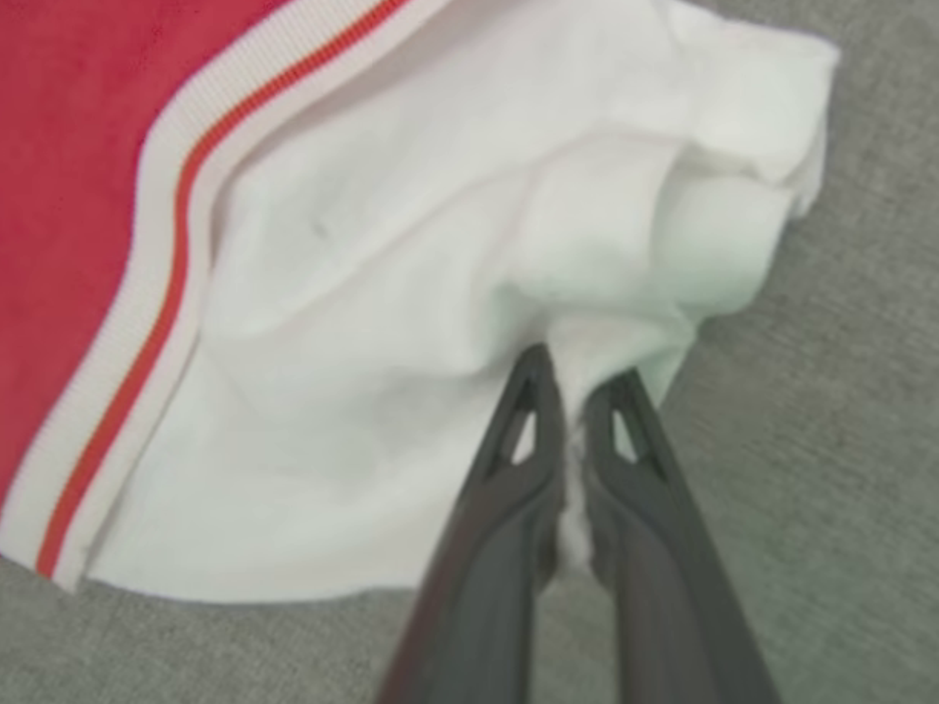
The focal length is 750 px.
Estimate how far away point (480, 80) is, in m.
0.121
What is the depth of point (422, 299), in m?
0.113
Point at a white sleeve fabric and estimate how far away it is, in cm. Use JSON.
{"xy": [550, 178], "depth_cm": 11.1}
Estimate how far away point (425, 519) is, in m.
0.123
